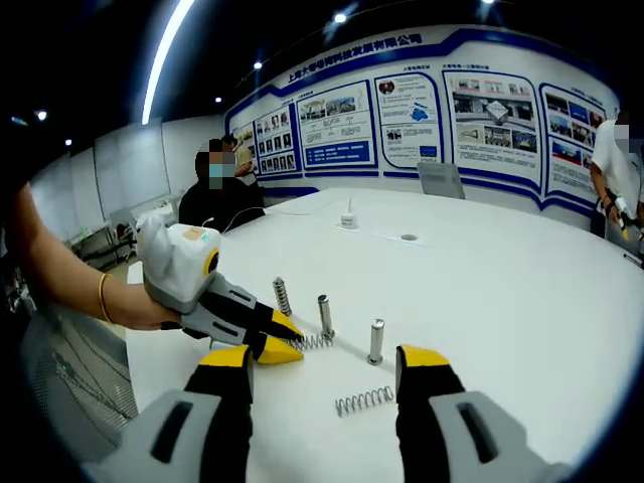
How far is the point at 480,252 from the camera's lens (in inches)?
14.87

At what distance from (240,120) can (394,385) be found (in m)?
4.697

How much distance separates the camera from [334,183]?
109.23 inches

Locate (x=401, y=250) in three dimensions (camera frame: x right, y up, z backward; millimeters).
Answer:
(162, -3, -431)

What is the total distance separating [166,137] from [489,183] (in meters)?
5.454

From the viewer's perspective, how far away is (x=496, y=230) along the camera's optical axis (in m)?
0.473

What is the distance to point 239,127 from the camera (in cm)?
360.1

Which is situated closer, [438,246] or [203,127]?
[438,246]

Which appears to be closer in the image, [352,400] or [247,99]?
[352,400]

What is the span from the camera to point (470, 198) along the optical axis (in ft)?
5.588

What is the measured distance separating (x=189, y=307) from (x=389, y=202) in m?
0.812

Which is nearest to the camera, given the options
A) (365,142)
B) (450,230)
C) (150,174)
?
(450,230)

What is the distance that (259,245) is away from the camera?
21.36 inches

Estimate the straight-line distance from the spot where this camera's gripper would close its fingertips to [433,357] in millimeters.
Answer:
69

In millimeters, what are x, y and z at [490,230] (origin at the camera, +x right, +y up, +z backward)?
(477, 52, -476)

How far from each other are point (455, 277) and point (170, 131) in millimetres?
5172

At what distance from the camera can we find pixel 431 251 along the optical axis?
412mm

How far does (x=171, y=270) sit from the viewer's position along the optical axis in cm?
13.9

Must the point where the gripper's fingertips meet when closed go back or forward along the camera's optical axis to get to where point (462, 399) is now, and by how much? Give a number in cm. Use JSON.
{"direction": "back", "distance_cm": 8.4}

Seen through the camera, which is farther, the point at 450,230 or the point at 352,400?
the point at 450,230

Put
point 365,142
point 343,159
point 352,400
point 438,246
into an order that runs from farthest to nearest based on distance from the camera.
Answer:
point 343,159 > point 365,142 > point 438,246 > point 352,400

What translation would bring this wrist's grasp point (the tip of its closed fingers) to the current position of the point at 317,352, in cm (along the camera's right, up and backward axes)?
(-1.3, -5.6, -9.4)

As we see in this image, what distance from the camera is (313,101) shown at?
234.7 centimetres

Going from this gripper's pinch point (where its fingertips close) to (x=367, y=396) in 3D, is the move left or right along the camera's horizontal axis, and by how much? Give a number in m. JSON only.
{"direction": "right", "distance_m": 0.035}

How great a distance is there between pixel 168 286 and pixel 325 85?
2918mm

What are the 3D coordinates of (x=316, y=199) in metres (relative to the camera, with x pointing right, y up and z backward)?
(-0.045, 0.238, -1.007)

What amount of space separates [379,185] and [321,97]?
55.92 inches
